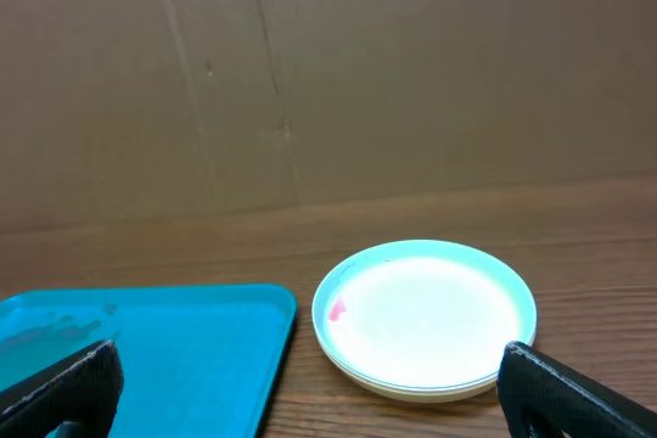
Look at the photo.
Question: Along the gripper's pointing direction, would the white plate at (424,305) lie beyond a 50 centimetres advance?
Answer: No

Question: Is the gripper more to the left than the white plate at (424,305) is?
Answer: Yes

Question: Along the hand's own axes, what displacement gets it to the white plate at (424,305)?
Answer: Right 10.6 centimetres, down 15.5 centimetres, forward 22.7 centimetres

